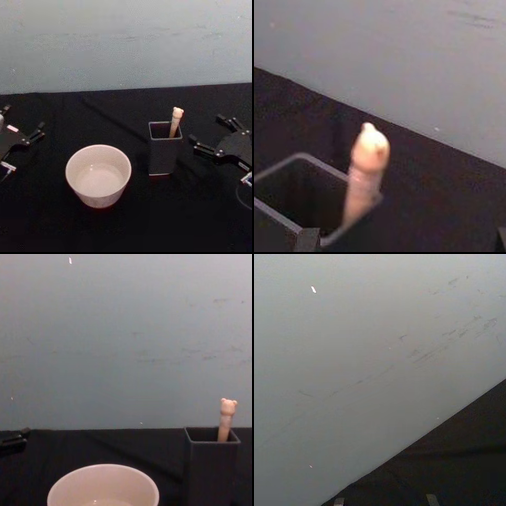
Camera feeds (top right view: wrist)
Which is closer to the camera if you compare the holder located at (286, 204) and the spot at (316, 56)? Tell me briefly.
the holder located at (286, 204)
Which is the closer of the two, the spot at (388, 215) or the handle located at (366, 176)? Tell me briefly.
Looks like the handle located at (366, 176).
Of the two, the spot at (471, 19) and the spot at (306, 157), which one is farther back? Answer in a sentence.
That's the spot at (471, 19).
